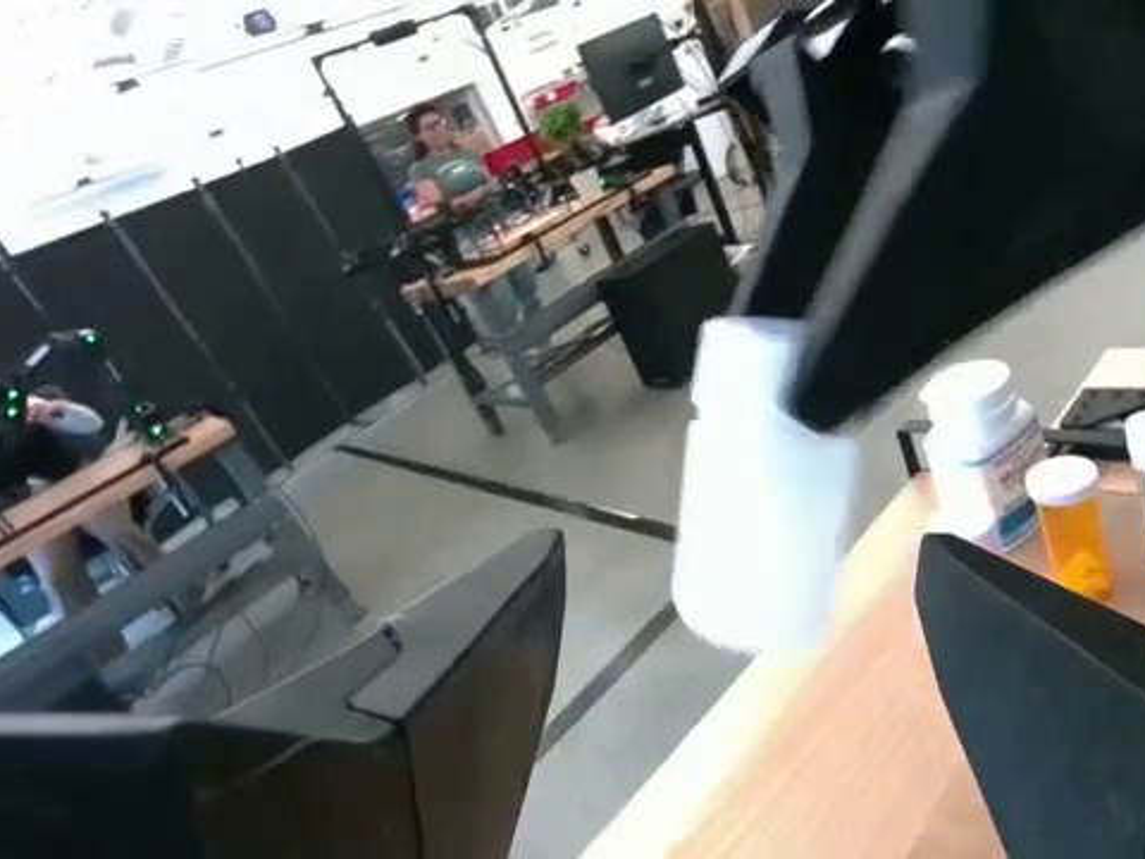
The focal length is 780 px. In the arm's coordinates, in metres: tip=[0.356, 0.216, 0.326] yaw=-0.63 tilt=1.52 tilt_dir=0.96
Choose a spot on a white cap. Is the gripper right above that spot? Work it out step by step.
White cap: at (1060, 478)
Where the gripper would land: below the picture
Gap right in the picture ≈ 0.099 m
Gap up in the picture ≈ 0.183 m
Picture right, in the arm's axes = (cos(yaw), sin(yaw)) = (cos(-0.63), sin(-0.63)) = (0.808, -0.589)
Picture up, in the arm's axes = (-sin(yaw), cos(yaw)) = (0.589, 0.808)
Move = gap right × picture right + gap up × picture up = 0.099 × (0.808, -0.589) + 0.183 × (0.589, 0.808) = (0.188, 0.090) m
Target = tip + move = (0.356, 0.216) + (0.188, 0.090) = (0.544, 0.306) m
Distance to move = √(0.188² + 0.090²) = 0.208 m
Lined up (within 0.02 m)? 0.208 ≥ 0.02, so no
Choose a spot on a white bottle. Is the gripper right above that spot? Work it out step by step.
White bottle: at (981, 445)
Where the gripper would land: below the picture
Gap right in the picture ≈ 0.084 m
Gap up in the picture ≈ 0.229 m
Picture right, in the arm's axes = (cos(yaw), sin(yaw)) = (cos(-0.63), sin(-0.63)) = (0.808, -0.589)
Picture up, in the arm's axes = (-sin(yaw), cos(yaw)) = (0.589, 0.808)
Move = gap right × picture right + gap up × picture up = 0.084 × (0.808, -0.589) + 0.229 × (0.589, 0.808) = (0.203, 0.136) m
Target = tip + move = (0.356, 0.216) + (0.203, 0.136) = (0.559, 0.352) m
Distance to move = √(0.203² + 0.136²) = 0.244 m
Lined up (within 0.02 m)? 0.244 ≥ 0.02, so no
